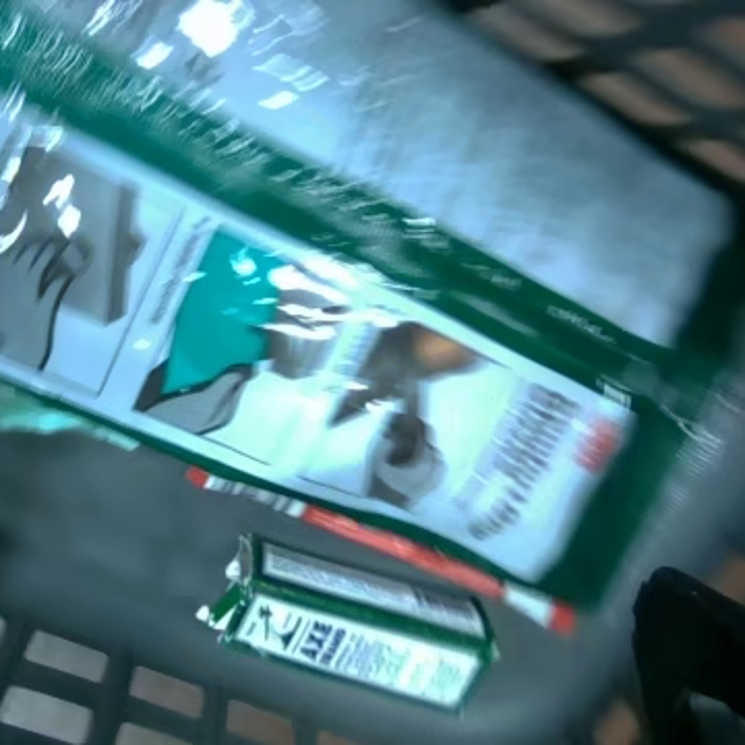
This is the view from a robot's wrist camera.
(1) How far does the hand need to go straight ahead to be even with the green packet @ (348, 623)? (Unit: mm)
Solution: About 94mm.
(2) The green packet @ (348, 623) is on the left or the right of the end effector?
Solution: Right.
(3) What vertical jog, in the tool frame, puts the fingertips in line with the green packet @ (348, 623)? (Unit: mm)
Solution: Down by 102mm.
